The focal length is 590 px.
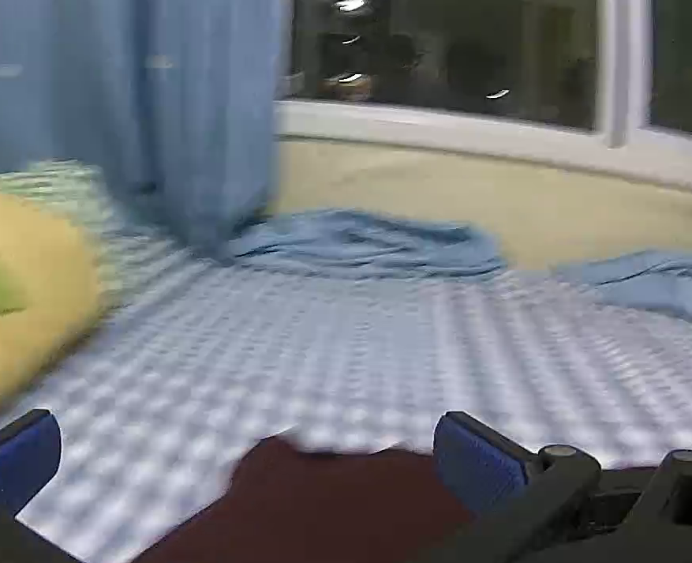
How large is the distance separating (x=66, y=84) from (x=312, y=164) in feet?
1.88

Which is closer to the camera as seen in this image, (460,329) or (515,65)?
(460,329)

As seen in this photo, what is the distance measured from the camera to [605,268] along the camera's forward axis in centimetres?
117.8

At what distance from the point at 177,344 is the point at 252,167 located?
0.52m

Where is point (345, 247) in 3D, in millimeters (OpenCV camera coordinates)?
(-1, -64, 1105)

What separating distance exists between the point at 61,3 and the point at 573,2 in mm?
1195

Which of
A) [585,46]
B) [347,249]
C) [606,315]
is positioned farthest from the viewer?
[585,46]

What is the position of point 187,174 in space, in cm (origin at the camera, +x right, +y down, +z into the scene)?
(-28.9, -19.9, 104.1)

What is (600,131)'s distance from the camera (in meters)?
1.30

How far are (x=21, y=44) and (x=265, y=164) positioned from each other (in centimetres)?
64.6

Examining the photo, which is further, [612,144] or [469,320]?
[612,144]

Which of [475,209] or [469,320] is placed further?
[475,209]

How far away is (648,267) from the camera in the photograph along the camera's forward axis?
114.9cm

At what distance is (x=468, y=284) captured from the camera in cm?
106.7

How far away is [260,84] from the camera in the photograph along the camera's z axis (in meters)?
1.05

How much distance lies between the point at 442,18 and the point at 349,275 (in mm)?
683

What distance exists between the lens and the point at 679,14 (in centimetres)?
120.0

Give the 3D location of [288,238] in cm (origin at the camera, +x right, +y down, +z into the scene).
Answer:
(-10.9, -8.1, 110.7)

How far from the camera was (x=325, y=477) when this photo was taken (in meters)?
0.40

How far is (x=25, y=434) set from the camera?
107 mm

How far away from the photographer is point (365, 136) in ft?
3.96

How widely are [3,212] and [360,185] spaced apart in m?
0.80

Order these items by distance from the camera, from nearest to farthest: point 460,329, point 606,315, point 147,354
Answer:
point 147,354, point 460,329, point 606,315
